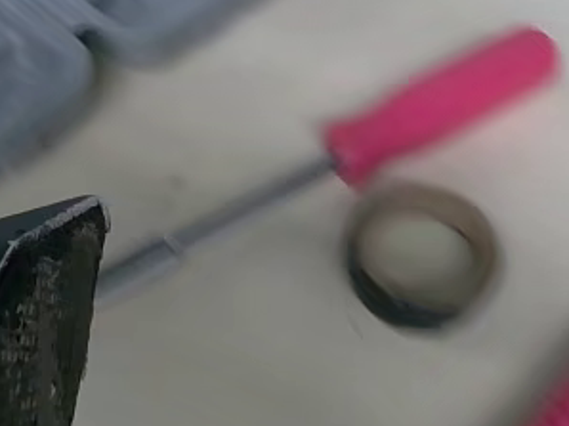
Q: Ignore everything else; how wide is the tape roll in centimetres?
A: 4.3 centimetres
